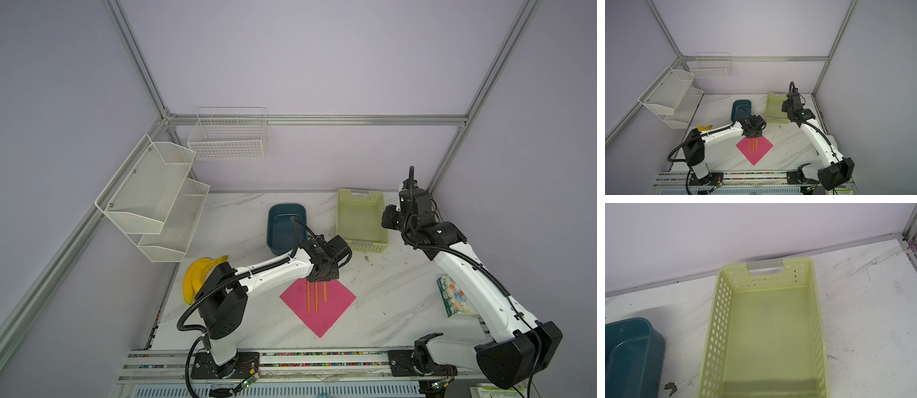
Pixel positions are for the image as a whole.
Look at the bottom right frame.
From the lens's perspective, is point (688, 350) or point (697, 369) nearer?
point (697, 369)

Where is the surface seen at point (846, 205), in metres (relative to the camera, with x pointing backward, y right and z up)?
(-0.446, 0.203, 0.208)

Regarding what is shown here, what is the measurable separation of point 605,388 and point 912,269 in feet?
2.442

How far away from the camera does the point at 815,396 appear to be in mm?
332

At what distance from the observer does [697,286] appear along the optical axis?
53.3 centimetres

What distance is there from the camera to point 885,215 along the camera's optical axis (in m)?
0.471

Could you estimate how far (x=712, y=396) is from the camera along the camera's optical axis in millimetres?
337

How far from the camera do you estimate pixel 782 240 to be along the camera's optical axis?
1.676 ft

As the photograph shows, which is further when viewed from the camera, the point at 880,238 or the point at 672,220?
the point at 880,238

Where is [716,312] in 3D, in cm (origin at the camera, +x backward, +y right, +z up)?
(-39.1, -9.0, -2.4)

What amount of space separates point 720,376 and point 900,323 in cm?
38.1

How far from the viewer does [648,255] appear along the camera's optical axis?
20.65 inches

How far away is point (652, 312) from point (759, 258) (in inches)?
12.60

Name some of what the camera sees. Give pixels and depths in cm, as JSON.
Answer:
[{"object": "green basket", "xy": [717, 340], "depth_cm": 37.9}, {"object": "blue tub", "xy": [647, 325], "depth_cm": 43.1}]

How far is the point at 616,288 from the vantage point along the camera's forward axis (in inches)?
24.18

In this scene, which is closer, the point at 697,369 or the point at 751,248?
the point at 697,369

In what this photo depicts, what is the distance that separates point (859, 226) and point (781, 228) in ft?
0.678

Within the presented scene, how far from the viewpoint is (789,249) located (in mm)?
534
